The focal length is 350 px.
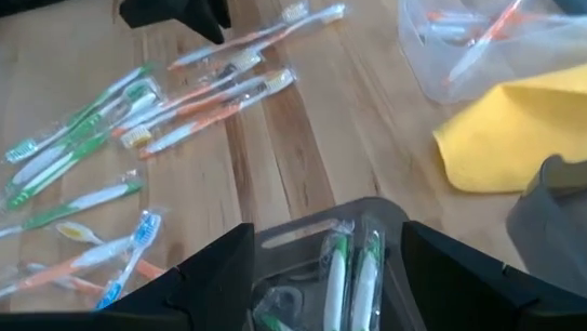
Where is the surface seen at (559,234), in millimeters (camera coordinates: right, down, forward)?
(172, 44, 220)

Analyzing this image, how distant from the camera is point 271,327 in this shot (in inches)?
10.40

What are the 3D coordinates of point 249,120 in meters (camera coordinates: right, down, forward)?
(-0.047, -0.048, 0.380)

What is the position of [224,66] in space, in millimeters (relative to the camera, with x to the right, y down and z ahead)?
(-83, -118, 424)

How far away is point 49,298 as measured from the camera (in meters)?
0.31

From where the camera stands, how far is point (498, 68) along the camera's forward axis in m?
0.36

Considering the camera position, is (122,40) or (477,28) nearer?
(477,28)

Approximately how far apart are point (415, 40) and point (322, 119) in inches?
5.13

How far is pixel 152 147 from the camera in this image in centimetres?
37.4

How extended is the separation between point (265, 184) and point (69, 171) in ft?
0.71

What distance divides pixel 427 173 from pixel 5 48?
1.908 feet

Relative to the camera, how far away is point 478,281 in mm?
66

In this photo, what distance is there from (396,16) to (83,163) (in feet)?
1.31

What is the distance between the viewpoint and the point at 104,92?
1.398 feet

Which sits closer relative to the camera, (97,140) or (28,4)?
(97,140)

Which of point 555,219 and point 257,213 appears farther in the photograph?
point 257,213

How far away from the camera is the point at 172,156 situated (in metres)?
0.37

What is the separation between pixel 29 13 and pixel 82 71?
0.18 meters

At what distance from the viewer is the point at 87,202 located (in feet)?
1.15

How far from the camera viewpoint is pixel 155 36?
0.47 metres

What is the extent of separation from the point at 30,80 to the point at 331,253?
18.07 inches

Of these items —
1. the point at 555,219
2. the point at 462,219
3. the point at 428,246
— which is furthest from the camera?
the point at 462,219

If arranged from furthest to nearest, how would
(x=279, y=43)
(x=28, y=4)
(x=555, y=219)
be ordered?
(x=28, y=4)
(x=279, y=43)
(x=555, y=219)
